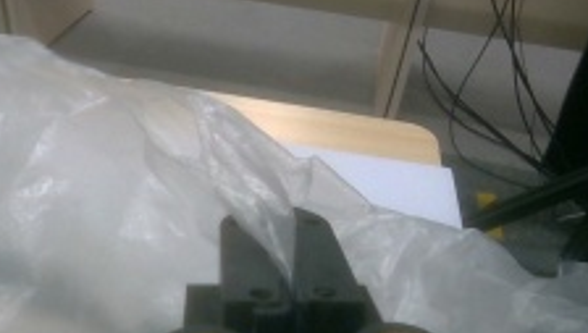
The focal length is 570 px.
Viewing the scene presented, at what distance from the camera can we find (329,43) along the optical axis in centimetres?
235.6

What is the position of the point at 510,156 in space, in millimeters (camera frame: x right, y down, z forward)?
(625, -25, 1775)

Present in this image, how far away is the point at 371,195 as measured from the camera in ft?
1.319

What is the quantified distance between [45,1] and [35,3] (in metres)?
0.068

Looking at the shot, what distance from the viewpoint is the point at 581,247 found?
4.444ft

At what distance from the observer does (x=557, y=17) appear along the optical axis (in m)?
1.553

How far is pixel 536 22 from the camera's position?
5.134 feet

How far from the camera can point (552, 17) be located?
1555mm

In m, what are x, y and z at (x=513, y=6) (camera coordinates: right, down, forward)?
(0.537, -0.394, 1.539)

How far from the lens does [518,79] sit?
5.509 ft

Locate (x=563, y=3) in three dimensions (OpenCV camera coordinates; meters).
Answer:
(0.651, -0.395, 1.532)

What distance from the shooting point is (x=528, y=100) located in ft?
5.665

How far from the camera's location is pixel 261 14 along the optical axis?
98.09 inches

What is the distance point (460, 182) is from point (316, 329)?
1609 millimetres
